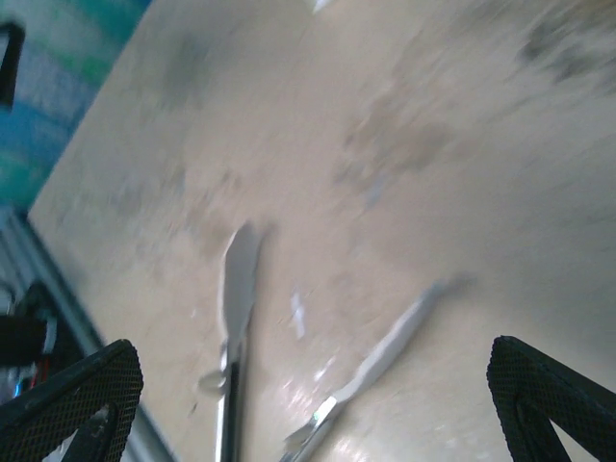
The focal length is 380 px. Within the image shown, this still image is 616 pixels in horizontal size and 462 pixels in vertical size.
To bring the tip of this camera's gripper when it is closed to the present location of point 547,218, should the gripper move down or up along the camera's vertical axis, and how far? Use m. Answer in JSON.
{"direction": "up", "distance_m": 0.038}

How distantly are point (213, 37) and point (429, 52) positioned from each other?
29.4 cm

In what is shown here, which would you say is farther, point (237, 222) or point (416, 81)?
point (237, 222)

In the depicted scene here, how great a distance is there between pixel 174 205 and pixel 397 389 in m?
0.29

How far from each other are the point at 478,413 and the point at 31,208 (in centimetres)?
68.5

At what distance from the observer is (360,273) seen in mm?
258

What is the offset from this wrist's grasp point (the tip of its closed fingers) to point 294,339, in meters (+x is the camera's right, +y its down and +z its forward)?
(-0.012, 0.046, 0.174)

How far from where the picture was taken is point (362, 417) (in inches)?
8.98

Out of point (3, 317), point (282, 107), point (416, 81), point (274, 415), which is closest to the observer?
point (274, 415)

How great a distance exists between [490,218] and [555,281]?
0.05m

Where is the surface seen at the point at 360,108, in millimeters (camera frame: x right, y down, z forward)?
(42, -97, 302)

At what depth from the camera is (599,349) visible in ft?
0.59

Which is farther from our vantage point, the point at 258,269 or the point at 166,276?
the point at 166,276

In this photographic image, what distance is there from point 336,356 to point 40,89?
637 millimetres

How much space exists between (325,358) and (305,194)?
0.13 metres

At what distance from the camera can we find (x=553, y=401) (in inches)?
2.76

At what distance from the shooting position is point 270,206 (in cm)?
32.2

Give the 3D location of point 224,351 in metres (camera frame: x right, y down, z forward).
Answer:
(-0.061, 0.090, 0.275)

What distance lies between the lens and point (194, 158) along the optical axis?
402mm

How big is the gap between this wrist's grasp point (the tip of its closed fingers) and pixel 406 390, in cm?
15.0

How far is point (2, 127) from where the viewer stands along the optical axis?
57.8cm

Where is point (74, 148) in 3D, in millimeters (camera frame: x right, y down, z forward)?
(-364, -125, 583)

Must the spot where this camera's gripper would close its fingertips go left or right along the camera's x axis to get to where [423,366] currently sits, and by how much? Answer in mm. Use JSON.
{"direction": "right", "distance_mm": 66}

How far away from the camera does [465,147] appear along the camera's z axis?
0.24 m

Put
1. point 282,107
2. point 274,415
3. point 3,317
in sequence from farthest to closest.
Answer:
point 3,317
point 282,107
point 274,415

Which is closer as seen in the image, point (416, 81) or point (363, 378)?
point (363, 378)

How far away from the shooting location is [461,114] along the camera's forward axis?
0.25 metres
